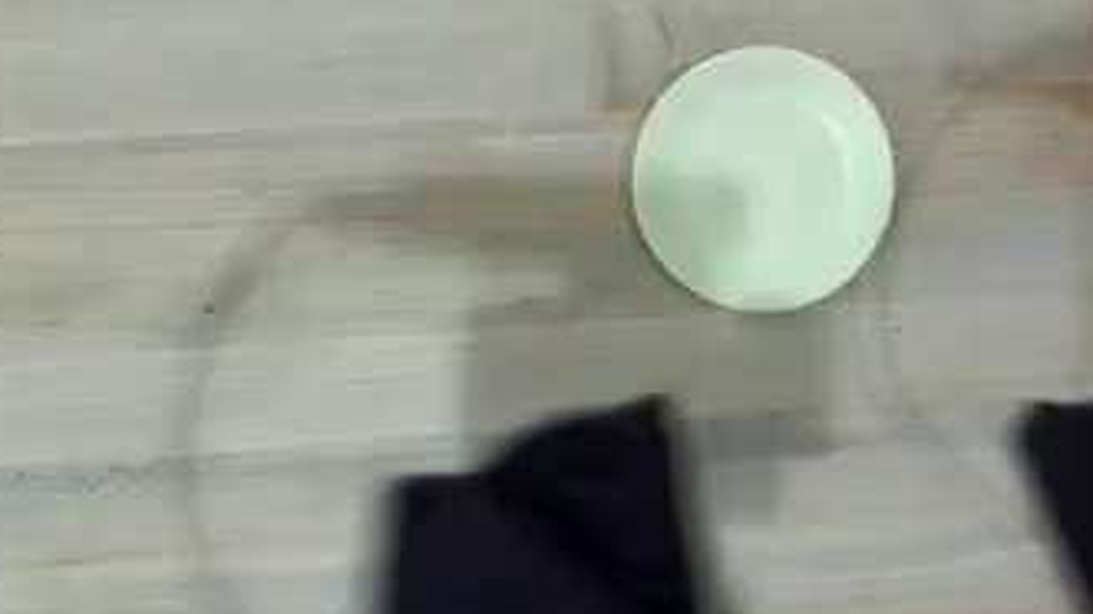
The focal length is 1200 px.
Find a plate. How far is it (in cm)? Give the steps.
Position in the image: (761, 179)
Opposite edges: (629, 179), (896, 179)
Apparent size = 896 - 629 = 267 px
Real size ≈ 11.8 cm
Depth = focal length × real size / apparent size = 1200 × 11.8 / 267 = 53.0 cm
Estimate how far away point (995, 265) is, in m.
0.540
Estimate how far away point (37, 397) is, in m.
0.519
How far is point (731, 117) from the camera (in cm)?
52.5
